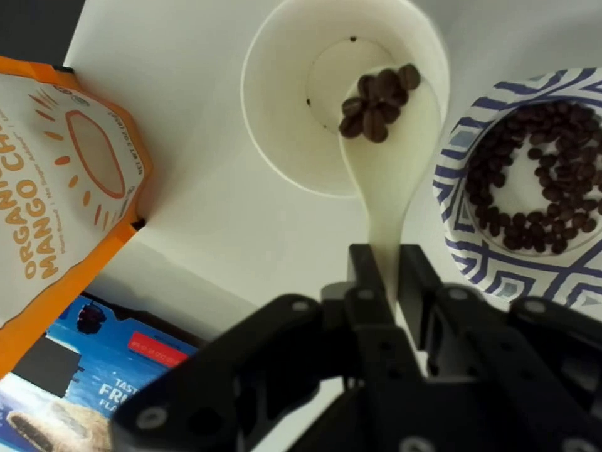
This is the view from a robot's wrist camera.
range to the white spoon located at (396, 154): 6.8in
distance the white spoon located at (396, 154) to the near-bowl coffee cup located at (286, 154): 2.4in
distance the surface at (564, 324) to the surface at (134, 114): 11.8in
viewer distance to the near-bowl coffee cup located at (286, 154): 8.5in
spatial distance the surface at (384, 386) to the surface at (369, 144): 4.4in
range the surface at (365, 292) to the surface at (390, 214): 1.9in
